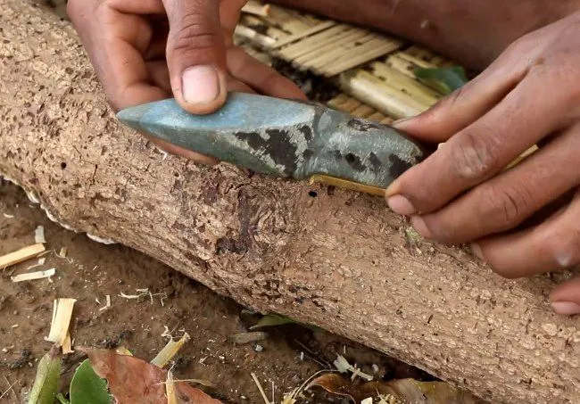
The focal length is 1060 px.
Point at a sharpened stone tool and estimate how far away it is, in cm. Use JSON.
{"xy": [285, 138], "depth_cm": 38.7}
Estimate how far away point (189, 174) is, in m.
0.440
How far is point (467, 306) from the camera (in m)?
0.407
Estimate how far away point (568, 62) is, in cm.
37.3
